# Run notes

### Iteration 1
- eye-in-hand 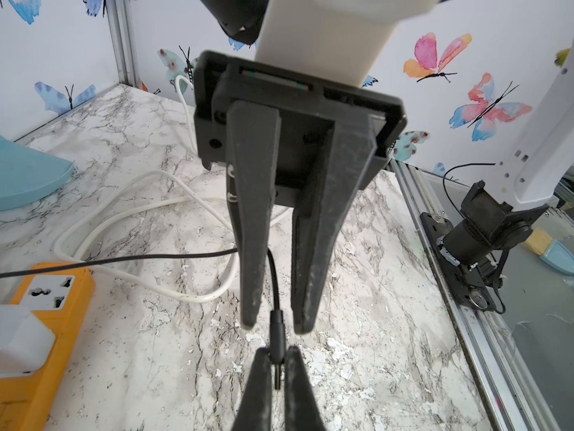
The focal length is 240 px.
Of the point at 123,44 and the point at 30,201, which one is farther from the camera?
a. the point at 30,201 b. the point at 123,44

b.

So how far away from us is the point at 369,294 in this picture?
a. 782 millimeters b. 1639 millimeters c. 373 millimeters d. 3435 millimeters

c.


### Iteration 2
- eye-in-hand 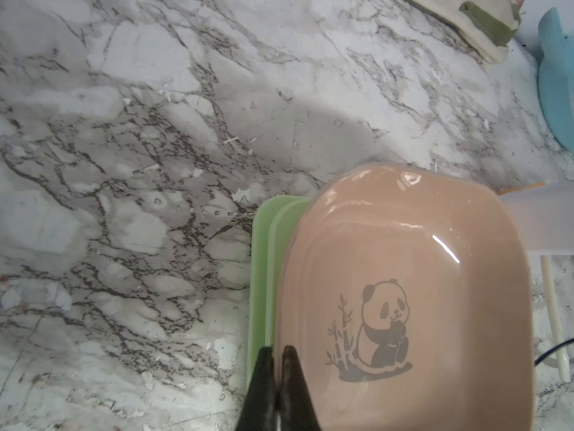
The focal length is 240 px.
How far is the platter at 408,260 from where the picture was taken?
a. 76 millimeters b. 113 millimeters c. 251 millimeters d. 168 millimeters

d.

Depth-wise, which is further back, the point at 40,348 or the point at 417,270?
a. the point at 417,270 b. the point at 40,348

a.

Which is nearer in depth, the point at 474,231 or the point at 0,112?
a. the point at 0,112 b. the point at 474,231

a.

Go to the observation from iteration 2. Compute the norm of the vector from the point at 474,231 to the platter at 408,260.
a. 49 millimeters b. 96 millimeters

a.

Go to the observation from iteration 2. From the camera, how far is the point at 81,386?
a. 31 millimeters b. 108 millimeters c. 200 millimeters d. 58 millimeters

b.

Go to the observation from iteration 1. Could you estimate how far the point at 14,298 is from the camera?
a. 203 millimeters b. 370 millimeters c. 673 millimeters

a.

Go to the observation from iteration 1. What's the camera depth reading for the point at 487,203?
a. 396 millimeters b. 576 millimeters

a.

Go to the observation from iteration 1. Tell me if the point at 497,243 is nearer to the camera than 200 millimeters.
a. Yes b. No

b.

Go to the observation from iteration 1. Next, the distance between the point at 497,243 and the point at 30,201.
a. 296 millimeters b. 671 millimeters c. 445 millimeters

b.

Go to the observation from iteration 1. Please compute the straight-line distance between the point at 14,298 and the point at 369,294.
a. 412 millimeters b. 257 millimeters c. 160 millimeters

a.

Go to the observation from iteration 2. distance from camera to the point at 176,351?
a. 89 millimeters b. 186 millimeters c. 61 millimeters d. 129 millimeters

d.

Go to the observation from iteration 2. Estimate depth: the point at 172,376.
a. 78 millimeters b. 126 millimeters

b.

